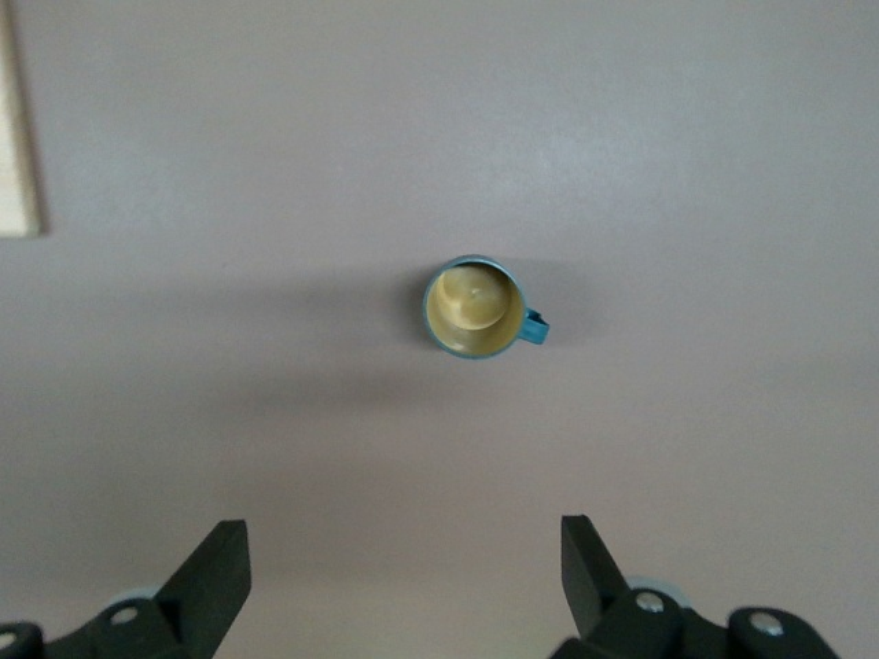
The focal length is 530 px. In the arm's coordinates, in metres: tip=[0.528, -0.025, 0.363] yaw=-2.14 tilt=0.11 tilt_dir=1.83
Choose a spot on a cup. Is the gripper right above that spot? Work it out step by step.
Cup: pixel (474, 308)
Spot straight below the gripper: (456, 319)
Error right in the picture ≈ 0.017 m
Error up in the picture ≈ 0.010 m
Picture right, in the arm's axes = (cos(yaw), sin(yaw)) = (cos(-2.14), sin(-2.14)) = (-0.539, -0.842)
Picture up, in the arm's axes = (-sin(yaw), cos(yaw)) = (0.842, -0.539)
Move = error right × picture right + error up × picture up = 0.017 × (-0.539, -0.842) + 0.010 × (0.842, -0.539) = (-0.001, -0.020) m
Goal = tip + move = (0.528, -0.025) + (-0.001, -0.020) = (0.527, -0.045) m
Length of the move = √((-0.001)² + (-0.020)²) = 0.02002 m
Lined up (within 0.02 m)? 0.02002 ≥ 0.02, so no
